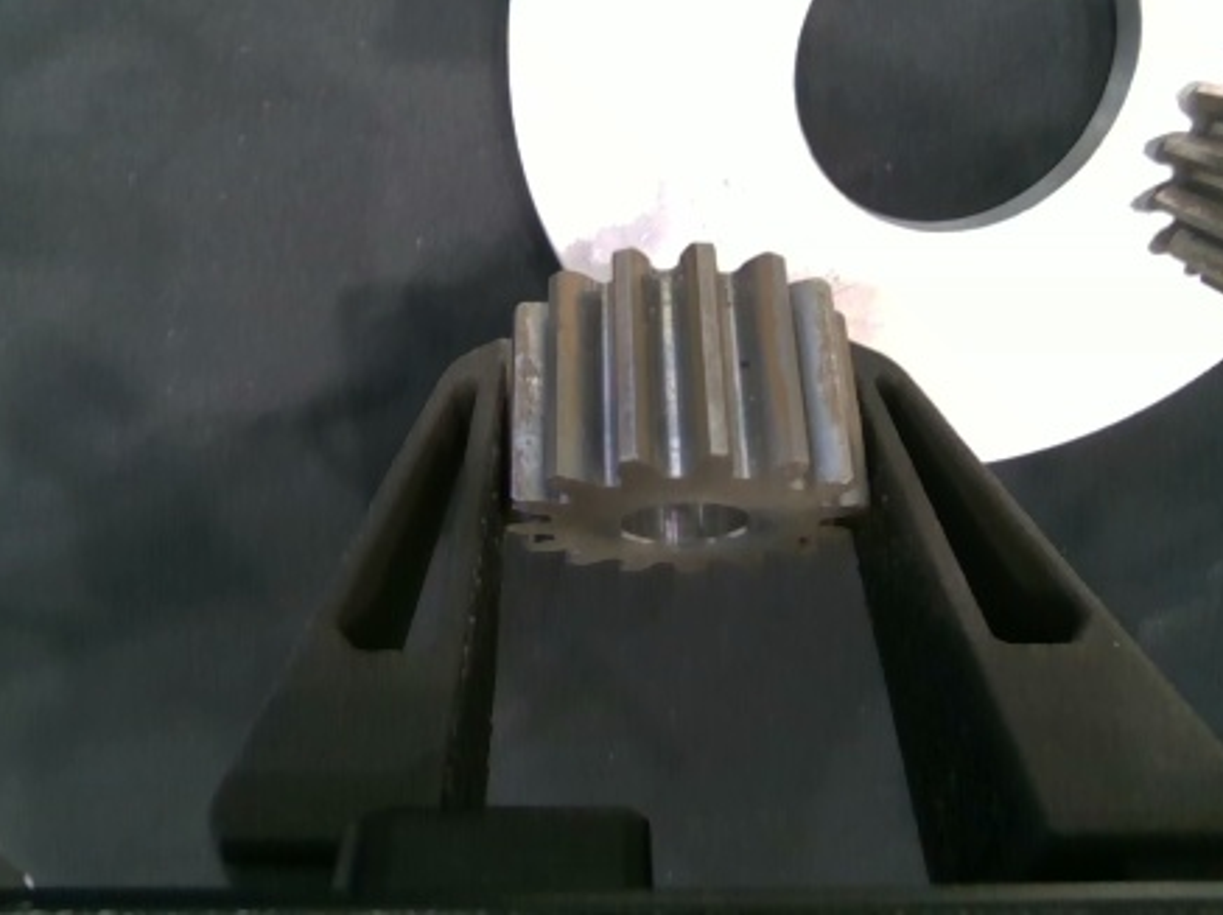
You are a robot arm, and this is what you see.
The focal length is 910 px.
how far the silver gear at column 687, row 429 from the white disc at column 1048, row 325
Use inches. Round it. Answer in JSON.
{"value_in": 4}
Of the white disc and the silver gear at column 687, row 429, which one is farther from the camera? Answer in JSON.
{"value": "white disc"}
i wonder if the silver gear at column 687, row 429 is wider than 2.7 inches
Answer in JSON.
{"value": false}
